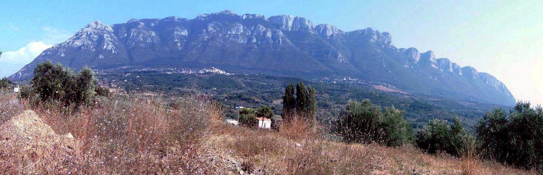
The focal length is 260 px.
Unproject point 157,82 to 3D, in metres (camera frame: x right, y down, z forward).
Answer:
(-22.64, -1.00, 51.22)

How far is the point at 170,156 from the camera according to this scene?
353 cm

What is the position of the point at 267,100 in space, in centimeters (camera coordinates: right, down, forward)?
(-74, 273, 5359)

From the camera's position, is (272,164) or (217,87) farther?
(217,87)

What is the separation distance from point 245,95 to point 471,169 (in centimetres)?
4830

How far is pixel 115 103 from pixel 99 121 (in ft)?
2.37

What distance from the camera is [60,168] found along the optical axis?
2723 millimetres

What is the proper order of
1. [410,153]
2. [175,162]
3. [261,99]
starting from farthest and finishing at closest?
[261,99]
[410,153]
[175,162]

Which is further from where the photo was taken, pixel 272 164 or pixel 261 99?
pixel 261 99

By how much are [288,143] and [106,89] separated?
7.42 metres

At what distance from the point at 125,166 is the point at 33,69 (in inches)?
369

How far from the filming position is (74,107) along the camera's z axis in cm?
799

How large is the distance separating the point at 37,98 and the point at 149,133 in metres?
6.70

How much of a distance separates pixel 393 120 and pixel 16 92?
16558mm

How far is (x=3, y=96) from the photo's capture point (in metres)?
5.79

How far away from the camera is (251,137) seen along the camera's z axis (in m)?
5.55

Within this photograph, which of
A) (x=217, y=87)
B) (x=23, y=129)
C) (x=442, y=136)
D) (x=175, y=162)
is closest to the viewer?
(x=175, y=162)

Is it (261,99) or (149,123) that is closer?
(149,123)

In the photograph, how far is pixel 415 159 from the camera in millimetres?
6969

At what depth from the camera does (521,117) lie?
1095cm

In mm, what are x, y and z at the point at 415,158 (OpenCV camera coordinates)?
(4010, 1969, 7176)

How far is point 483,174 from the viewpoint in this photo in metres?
5.59

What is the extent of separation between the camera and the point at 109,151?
300cm
